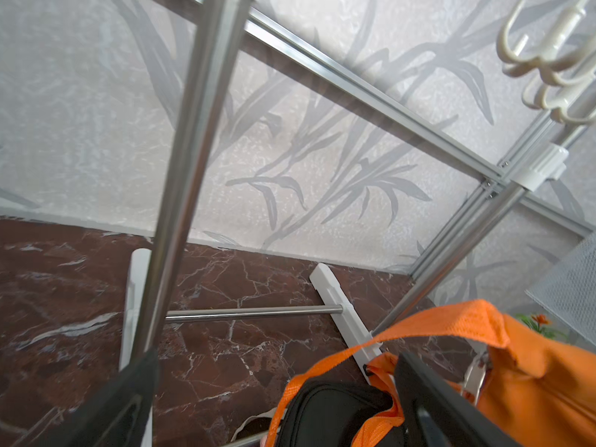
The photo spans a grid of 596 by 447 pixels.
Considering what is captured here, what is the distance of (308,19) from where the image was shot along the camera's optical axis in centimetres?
41.3

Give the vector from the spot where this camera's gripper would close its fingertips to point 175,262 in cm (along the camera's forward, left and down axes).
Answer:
(7.9, 8.1, -2.4)

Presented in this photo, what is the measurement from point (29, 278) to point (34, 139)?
199mm

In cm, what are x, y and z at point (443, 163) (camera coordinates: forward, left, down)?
(72.6, -39.6, -15.5)

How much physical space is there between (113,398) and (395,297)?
0.774 meters

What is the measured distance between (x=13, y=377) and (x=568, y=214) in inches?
41.81

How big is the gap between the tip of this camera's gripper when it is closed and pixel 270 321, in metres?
0.380

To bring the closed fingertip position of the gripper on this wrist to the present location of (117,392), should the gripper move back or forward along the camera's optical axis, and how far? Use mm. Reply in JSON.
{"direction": "back", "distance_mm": 26}

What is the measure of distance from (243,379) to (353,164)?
1.571 ft

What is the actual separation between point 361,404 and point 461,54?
65.0 cm

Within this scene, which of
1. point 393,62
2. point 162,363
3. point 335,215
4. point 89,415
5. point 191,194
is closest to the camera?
point 89,415

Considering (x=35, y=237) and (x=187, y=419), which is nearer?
(x=187, y=419)

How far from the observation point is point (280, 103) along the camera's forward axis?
469mm

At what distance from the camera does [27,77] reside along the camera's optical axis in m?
0.310

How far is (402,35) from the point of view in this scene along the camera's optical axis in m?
0.487

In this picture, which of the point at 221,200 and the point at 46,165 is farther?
the point at 221,200

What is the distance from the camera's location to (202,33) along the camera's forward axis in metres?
0.115

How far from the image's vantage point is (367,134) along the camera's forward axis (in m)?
0.581

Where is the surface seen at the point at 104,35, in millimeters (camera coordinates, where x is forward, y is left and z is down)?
(321, 268, -244)

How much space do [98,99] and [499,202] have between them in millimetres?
585

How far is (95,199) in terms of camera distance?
427 mm

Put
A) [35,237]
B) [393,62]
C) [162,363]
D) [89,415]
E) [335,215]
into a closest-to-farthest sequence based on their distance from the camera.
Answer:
[89,415] < [162,363] < [35,237] < [393,62] < [335,215]

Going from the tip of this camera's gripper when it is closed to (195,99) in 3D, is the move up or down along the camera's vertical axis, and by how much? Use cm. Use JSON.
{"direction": "up", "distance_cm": 11.0}

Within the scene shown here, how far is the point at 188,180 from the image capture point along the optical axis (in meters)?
0.145

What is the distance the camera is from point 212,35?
0.115 metres

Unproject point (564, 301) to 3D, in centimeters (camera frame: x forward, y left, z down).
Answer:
(58.5, -56.2, 15.5)

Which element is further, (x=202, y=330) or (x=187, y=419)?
(x=202, y=330)
